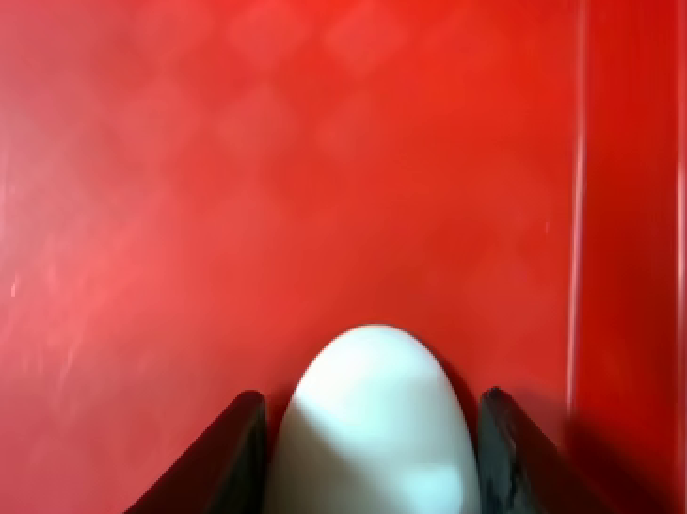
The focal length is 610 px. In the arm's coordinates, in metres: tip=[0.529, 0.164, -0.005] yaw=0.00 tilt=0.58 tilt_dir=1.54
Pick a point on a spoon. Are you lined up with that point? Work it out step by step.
Spoon: pixel (375, 424)
Spot straight below the gripper: (369, 422)
Error right in the picture ≈ 0.001 m
Error up in the picture ≈ 0.001 m
Picture right, in the arm's axes = (cos(yaw), sin(yaw)) = (cos(0.00), sin(0.00)) = (1.000, 0.000)
Picture up, in the arm's axes = (-sin(yaw), cos(yaw)) = (0.000, 1.000)
Move = error right × picture right + error up × picture up = 0.001 × (1.000, 0.000) + 0.001 × (0.000, 1.000) = (0.001, 0.001) m
Goal = tip + move = (0.529, 0.164) + (0.001, 0.001) = (0.530, 0.165) m
Distance to move = √(0.001² + 0.001²) = 0.001 m
Lined up (within 0.02 m)? 0.001 < 0.02, so yes
